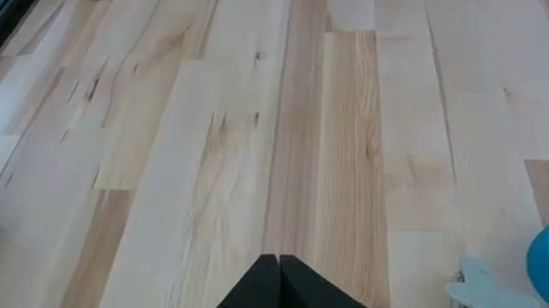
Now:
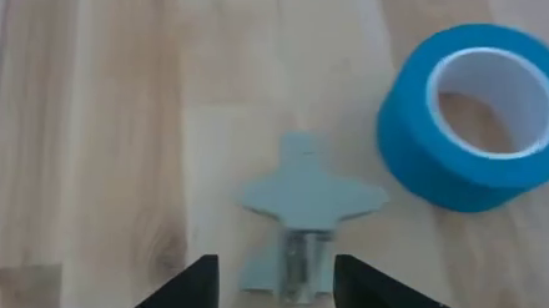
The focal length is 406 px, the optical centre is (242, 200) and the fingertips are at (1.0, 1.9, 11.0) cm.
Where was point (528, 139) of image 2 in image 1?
out of view
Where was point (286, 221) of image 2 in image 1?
out of view
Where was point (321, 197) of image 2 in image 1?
[499, 299]
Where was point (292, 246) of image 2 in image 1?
out of view
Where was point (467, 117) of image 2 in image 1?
out of view
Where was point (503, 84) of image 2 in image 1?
out of view
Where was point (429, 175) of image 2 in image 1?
out of view
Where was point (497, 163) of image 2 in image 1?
out of view
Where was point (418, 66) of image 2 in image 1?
out of view
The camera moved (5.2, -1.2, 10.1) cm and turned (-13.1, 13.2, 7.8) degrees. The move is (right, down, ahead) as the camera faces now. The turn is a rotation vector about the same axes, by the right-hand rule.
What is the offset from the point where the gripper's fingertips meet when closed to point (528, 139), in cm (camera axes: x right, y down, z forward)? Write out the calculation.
In image 1: out of view, so can't triangulate
Depth ≈ 13.9 cm
Right of the camera = (x − centre x) × depth ÷ focal length = (528 − 242) × 13.9 ÷ 406 = 9.8 cm
Down from the camera = (y − centre y) × depth ÷ focal length = (139 − 200) × 13.9 ÷ 406 = -2.1 cm
Offset = (right, down, depth) − fingertips = (9.8, -2.1, 13.9) − (1.0, 1.9, 11.0) = (8.8, -4.0, 2.9) cm
Between the fingers? no
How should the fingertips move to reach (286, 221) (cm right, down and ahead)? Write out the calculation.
In image 1: out of view, so can't triangulate
Depth ≈ 10.1 cm
Right of the camera = (x − centre x) × depth ÷ focal length = (286 − 242) × 10.1 ÷ 406 = 1.1 cm
Down from the camera = (y − centre y) × depth ÷ focal length = (221 − 200) × 10.1 ÷ 406 = 0.5 cm
Offset = (right, down, depth) − fingertips = (1.1, 0.5, 10.1) − (1.0, 1.9, 11.0) = (0.1, -1.4, -0.9) cm
Between the fingers? maybe
